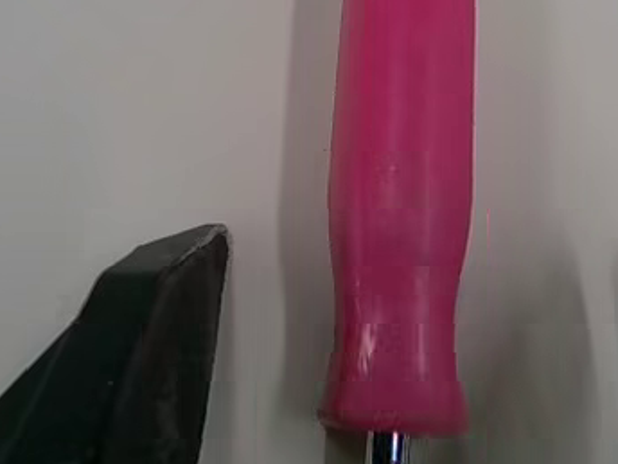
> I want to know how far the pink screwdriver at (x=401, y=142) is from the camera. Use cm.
9.5 centimetres
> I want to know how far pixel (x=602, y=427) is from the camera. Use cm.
10.4 centimetres
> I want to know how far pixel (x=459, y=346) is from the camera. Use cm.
10.6 centimetres
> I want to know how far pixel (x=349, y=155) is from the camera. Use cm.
9.8 centimetres
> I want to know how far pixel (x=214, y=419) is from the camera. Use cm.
10.0 centimetres
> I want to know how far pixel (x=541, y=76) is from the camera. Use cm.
12.0 centimetres
